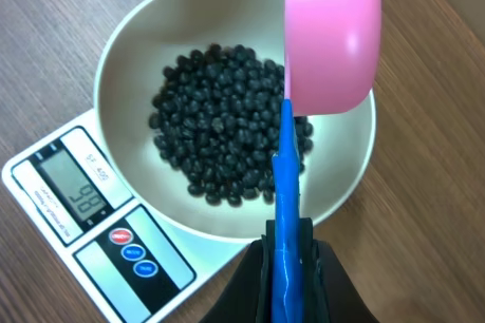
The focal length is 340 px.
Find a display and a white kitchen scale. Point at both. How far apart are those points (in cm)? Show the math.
Display: at (80, 195), depth: about 23.9 cm
White kitchen scale: at (140, 263), depth: about 23.8 cm
Gap in the image plane: about 6.3 cm
Depth gap = 23.9 - 23.8 = 0.1 cm
Total distance = sqrt(gap in the image plane^2 + depth gap^2) = sqrt(6.3^2 + 0.1^2) = 6.3 cm
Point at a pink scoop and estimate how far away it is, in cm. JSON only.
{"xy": [332, 23], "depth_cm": 11.9}
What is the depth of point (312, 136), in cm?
27.2
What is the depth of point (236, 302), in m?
0.061
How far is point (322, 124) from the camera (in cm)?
26.9
